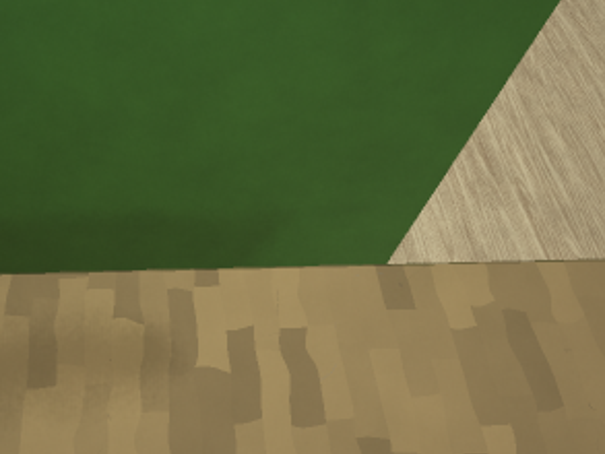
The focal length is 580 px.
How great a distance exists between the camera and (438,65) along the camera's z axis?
48.5cm

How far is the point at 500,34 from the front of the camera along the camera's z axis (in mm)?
470

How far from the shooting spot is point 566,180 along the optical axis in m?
1.324

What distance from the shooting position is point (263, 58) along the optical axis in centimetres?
44.3

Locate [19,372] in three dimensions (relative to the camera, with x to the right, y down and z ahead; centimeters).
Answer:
(-12.0, 6.3, 22.7)

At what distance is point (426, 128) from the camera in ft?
1.808

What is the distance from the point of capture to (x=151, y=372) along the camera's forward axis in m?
0.241

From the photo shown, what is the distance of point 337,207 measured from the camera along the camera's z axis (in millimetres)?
639

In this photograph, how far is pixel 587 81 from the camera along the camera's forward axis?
149.9 cm

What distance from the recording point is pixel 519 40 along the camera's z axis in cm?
47.9
